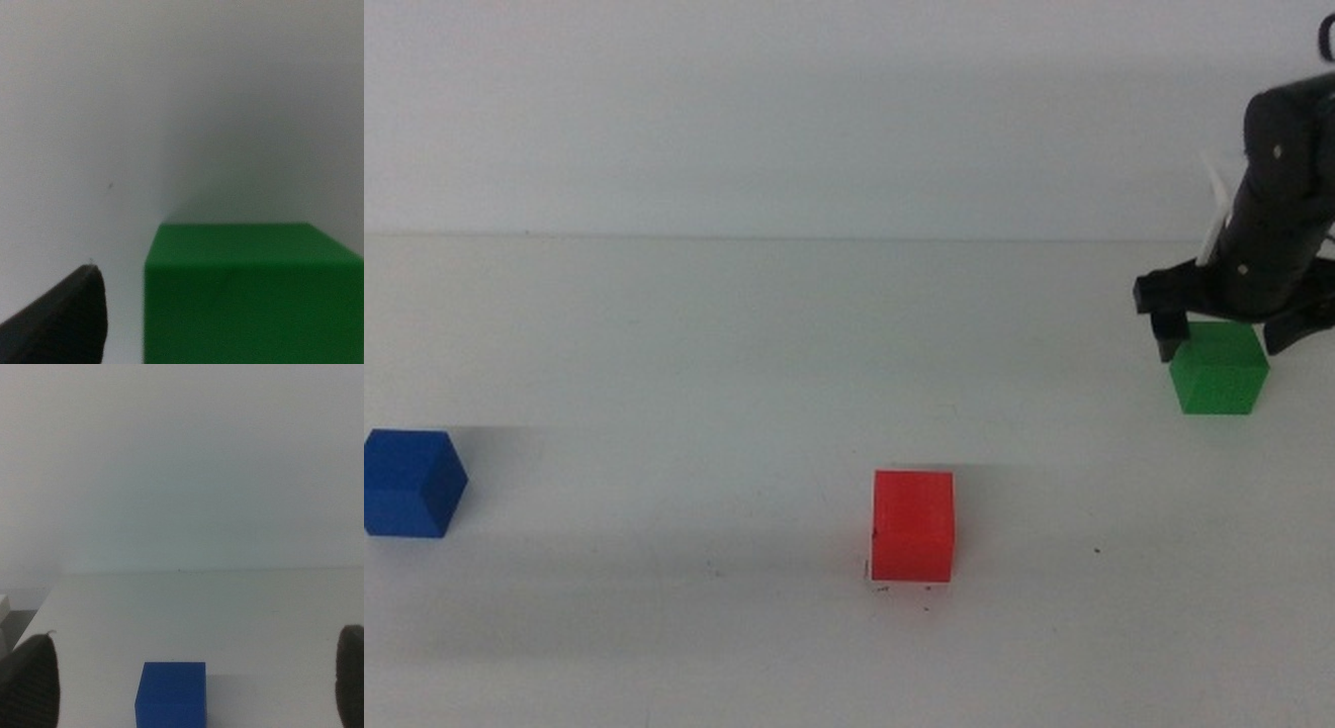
Q1. what is distance of the cube near (x=256, y=293) to the camera
I need it in cm. Tell me briefly.
A1. About 11.6 centimetres from the camera.

Q2. What distance separates the point at (x=26, y=236) from the camera (cm)? Tell me briefly.
A2. I'd say 15.3 centimetres.

Q3. For this photo, is the point at (x=132, y=20) or the point at (x=273, y=252) closer to the camera? Tell me briefly.
A3. The point at (x=273, y=252) is in front.

Q4. What's the spatial distance between the cube near (x=256, y=293) and the point at (x=273, y=252) (cm)? Tell me briefly.
A4. Best guess: 1.7 centimetres.

Q5. How far from the point at (x=26, y=236) is the point at (x=271, y=87) (cm)? Tell me briefly.
A5. I'd say 9.4 centimetres.

Q6. Which one is deeper in the image, the point at (x=271, y=87) or the point at (x=93, y=296)? Tell me briefly.
A6. The point at (x=271, y=87), it's more distant.

Q7. Tell me the distance from the viewpoint to the point at (x=295, y=236). I need it in cm. Tell me briefly.
A7. Looks like 15.2 centimetres.

